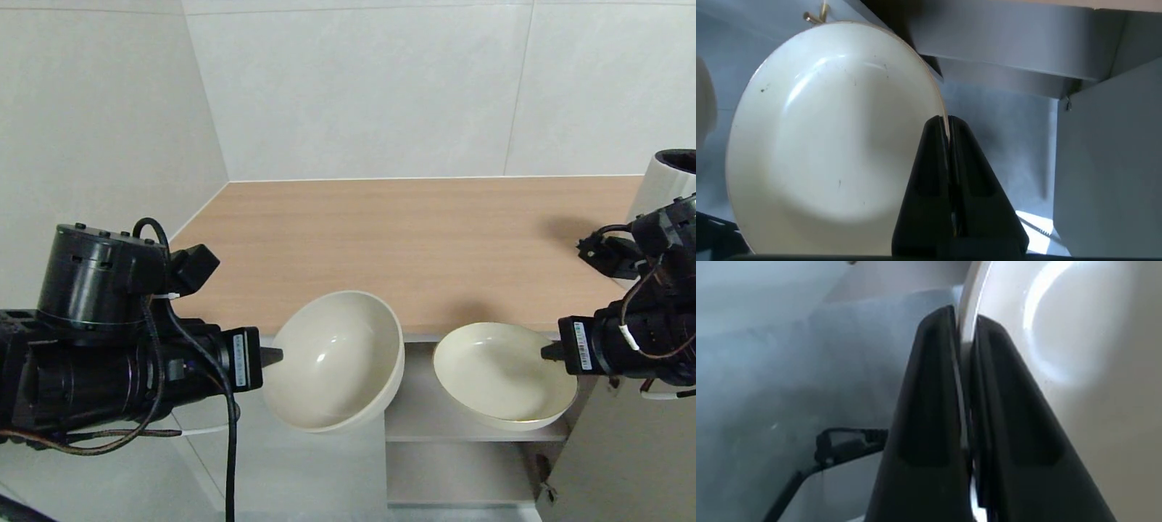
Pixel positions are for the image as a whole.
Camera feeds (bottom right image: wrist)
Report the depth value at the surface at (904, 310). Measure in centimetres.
The camera is 98.9 cm from the surface at (904, 310).

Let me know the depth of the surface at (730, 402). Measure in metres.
0.854 m from the camera.

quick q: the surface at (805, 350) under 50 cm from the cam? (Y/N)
N

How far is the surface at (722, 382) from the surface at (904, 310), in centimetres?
I'd say 39.2 cm.

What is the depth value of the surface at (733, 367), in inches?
Close to 33.5 in.

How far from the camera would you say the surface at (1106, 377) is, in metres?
Approximately 0.178 m.

